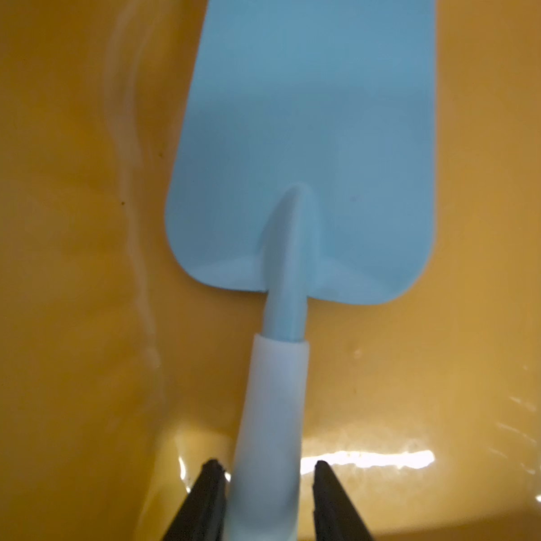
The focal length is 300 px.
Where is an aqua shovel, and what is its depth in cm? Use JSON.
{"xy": [303, 154], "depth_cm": 8.8}
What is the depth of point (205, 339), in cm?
10.1
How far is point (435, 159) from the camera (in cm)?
9.1
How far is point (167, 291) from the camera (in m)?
0.098
